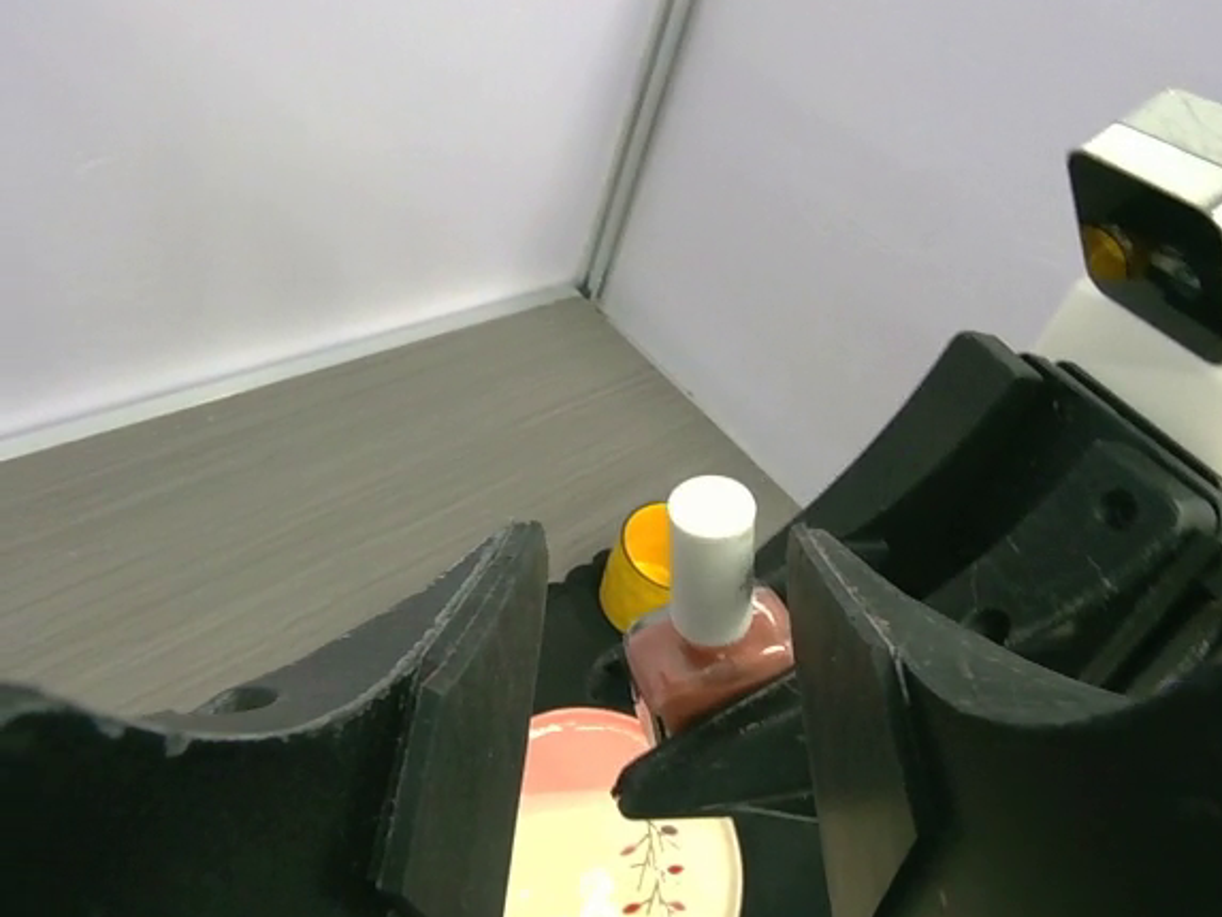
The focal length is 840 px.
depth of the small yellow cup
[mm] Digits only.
656
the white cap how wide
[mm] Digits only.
15
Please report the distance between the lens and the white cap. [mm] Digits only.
148
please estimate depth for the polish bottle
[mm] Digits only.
164
